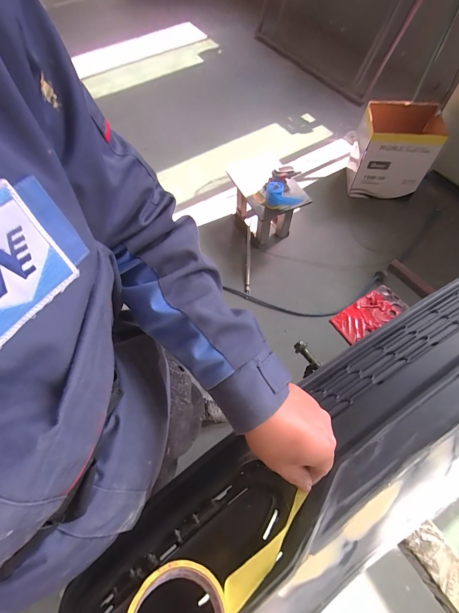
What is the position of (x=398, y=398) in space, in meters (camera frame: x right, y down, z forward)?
(0.197, 0.107, 0.345)

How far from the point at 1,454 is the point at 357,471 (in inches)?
12.04

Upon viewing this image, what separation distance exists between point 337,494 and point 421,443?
0.336ft

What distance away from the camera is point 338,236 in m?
1.520

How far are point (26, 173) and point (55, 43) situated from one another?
0.097m

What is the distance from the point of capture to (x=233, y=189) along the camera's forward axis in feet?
5.376

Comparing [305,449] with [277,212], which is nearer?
[305,449]

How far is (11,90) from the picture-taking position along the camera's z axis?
0.145 m

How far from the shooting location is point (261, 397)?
26.1 centimetres

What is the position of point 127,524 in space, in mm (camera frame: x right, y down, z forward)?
(-100, 214, 291)

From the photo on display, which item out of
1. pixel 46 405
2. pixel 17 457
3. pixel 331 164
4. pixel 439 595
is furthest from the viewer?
pixel 331 164

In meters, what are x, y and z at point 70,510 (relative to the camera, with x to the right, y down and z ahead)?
(-0.128, 0.164, 0.238)

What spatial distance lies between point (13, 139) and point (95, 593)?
44.6cm

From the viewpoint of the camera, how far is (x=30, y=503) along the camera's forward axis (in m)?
0.151

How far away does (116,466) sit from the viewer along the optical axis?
26.8cm

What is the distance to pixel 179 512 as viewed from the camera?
32.9cm

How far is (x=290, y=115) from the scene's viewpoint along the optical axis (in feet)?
6.456

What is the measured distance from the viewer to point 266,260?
151.0 cm

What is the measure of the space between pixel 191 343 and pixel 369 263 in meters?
1.355

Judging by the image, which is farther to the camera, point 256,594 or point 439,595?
point 439,595

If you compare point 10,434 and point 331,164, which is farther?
point 331,164

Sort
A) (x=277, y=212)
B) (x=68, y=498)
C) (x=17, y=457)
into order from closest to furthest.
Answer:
(x=17, y=457) → (x=68, y=498) → (x=277, y=212)

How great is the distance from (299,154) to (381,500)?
196.6cm
